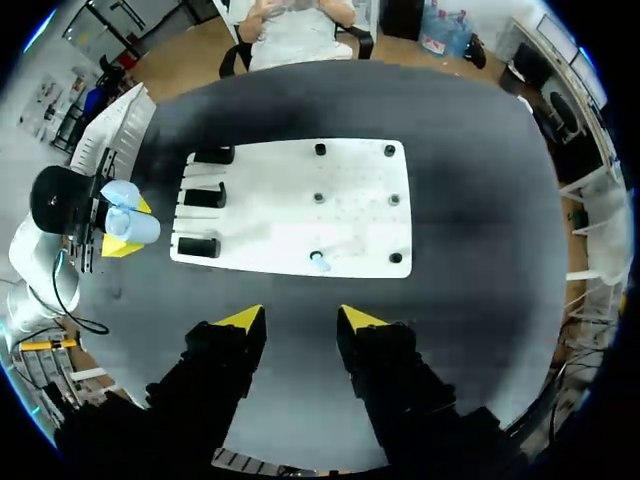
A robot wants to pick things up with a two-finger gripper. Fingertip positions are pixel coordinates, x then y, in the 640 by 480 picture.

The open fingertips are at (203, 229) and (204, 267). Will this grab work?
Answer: Yes

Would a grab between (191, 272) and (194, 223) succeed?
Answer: Yes

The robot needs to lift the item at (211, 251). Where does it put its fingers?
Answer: [[204, 265], [207, 230]]

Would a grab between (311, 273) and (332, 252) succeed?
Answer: Yes

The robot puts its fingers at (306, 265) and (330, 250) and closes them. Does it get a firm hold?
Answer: Yes

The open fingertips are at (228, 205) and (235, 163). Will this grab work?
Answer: No

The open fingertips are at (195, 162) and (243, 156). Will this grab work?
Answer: Yes

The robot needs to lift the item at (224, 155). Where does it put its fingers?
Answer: [[214, 173], [221, 145]]

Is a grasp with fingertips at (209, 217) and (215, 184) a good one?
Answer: Yes

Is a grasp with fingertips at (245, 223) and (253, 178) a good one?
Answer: No

